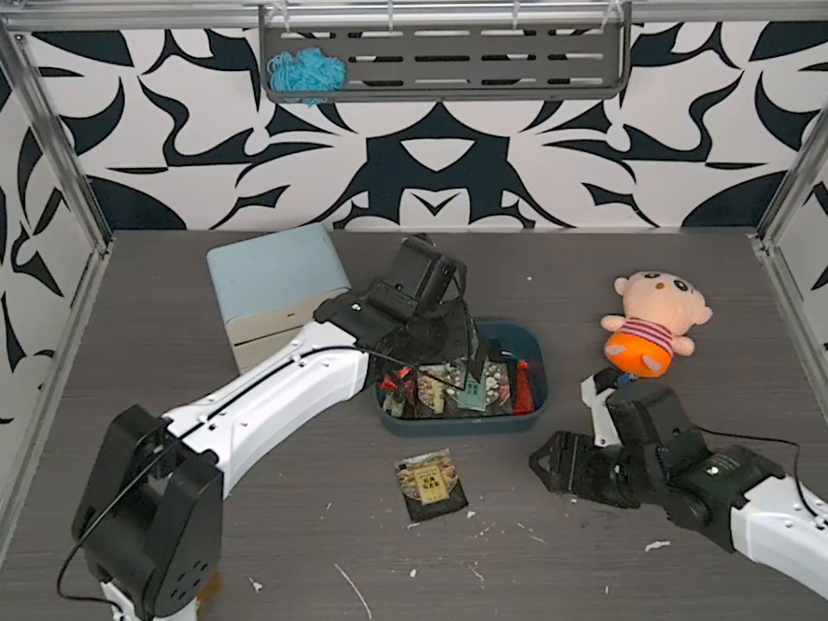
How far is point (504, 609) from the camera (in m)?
0.846
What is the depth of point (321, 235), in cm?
100.2
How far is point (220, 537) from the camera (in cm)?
51.5
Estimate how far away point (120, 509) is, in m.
0.502
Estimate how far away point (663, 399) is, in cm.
65.4
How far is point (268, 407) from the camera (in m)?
0.536
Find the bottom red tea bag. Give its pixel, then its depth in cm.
(523, 405), 99.6 cm
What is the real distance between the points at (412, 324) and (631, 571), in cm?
45.6
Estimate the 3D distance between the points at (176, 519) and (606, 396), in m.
0.414
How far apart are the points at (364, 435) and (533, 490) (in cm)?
23.9
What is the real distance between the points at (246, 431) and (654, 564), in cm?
60.4
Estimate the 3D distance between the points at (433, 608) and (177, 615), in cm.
40.8
